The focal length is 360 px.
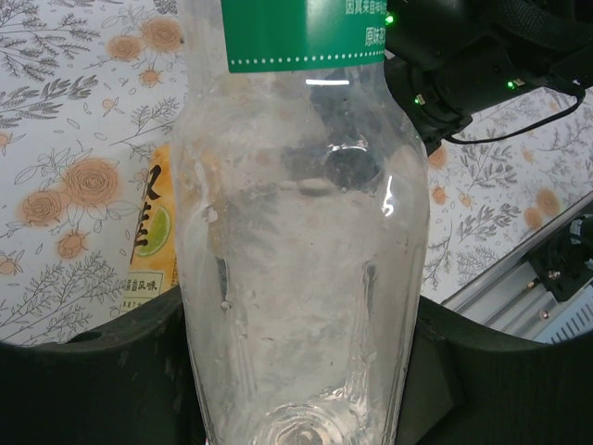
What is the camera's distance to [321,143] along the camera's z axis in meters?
0.067

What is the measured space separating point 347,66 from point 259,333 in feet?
0.183

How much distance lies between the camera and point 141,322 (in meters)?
0.082

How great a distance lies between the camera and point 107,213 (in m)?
0.306

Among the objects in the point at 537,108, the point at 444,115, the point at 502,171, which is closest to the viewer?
the point at 444,115

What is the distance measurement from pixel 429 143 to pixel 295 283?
0.890 ft

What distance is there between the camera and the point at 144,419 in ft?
0.227

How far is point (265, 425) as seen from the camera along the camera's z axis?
85 millimetres

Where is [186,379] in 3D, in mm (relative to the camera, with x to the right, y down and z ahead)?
(-26, 39, 89)

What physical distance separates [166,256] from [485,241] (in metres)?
0.357

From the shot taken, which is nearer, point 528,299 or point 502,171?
point 528,299

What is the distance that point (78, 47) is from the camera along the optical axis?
0.337 meters

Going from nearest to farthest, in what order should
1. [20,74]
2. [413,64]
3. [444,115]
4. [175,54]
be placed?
[413,64] < [444,115] < [20,74] < [175,54]

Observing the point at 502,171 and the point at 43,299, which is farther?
the point at 502,171

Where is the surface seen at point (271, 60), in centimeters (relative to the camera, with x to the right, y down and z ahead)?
(-0.4, -2.7, 6.1)

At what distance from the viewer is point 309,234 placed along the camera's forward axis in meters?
0.070

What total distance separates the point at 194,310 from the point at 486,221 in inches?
17.02

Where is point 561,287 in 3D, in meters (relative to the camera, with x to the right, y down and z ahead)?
(0.321, 0.077, 0.429)

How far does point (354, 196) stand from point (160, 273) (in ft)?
0.685

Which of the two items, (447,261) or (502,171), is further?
(502,171)

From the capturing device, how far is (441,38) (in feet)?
0.623

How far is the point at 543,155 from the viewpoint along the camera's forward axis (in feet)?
1.629
